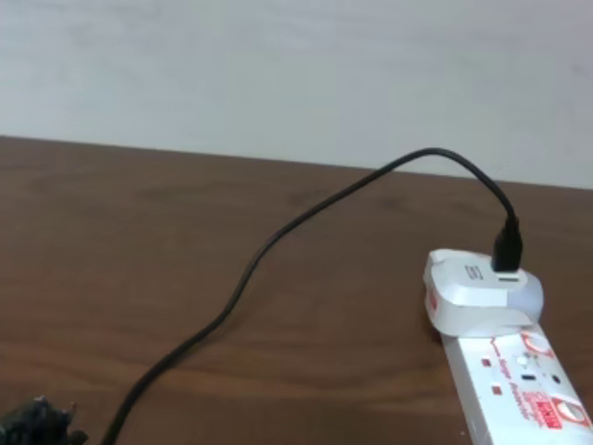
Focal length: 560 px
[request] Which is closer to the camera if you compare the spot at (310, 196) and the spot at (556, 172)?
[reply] The spot at (310, 196) is closer.
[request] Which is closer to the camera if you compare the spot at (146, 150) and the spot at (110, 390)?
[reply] The spot at (110, 390) is closer.
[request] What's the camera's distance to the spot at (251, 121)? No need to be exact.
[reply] About 60 centimeters from the camera.
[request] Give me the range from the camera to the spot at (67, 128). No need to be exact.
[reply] Close to 61 centimeters.
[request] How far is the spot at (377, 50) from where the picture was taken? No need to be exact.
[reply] Its depth is about 57 centimeters.
